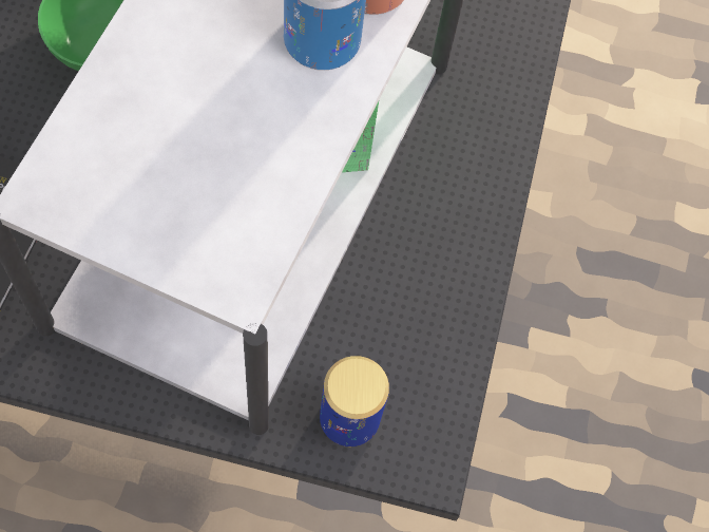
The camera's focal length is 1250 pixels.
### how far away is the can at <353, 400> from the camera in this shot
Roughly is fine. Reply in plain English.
Measured from the camera, the can at <353, 400> is 1.2 m away.

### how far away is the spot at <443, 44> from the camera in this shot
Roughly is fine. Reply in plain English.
Measured from the camera, the spot at <443, 44> is 1.5 m away.

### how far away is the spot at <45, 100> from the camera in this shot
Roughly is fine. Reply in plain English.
Measured from the camera, the spot at <45, 100> is 1.5 m away.

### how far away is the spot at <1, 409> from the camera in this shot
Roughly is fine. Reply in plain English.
Measured from the camera, the spot at <1, 409> is 2.2 m away.

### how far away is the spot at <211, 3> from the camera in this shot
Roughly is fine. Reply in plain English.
Measured from the camera, the spot at <211, 3> is 1.2 m away.

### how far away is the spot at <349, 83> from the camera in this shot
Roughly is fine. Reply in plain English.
Measured from the camera, the spot at <349, 83> is 1.2 m away.

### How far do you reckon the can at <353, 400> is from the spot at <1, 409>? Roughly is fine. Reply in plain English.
The spot at <1, 409> lies at a distance from the can at <353, 400> of about 1.2 m.

